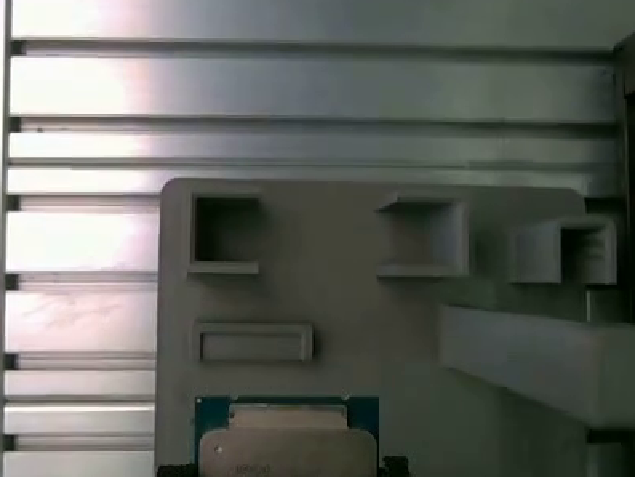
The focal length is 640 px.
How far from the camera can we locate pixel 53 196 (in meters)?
0.311

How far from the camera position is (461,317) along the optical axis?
1.008 feet

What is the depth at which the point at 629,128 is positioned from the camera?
339 millimetres

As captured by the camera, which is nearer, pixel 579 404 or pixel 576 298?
pixel 579 404

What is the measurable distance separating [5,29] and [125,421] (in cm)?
20.9

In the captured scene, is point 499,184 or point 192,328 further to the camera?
point 499,184

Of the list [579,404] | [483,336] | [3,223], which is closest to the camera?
[579,404]

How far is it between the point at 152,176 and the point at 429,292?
0.498ft

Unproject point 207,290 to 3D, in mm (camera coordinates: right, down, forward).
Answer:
(-55, 26, 311)

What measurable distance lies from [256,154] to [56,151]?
10.2cm

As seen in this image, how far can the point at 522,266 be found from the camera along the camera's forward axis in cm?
32.6

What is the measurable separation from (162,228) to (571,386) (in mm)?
197

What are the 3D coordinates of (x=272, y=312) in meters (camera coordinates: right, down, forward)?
(-0.023, 0.037, 0.315)

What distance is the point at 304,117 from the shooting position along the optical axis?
33.1 centimetres

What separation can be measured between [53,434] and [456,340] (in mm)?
203

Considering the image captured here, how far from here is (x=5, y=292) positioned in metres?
0.305

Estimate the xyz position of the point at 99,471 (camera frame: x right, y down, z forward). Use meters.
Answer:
(-0.108, 0.116, 0.305)

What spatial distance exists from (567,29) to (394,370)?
20.4cm

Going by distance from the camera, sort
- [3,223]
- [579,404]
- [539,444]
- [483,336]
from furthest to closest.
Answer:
[539,444] → [3,223] → [483,336] → [579,404]

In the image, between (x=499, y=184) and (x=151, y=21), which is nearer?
(x=151, y=21)

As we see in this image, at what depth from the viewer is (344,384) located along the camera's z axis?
319mm

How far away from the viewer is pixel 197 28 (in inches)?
12.78

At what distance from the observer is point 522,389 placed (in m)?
0.246
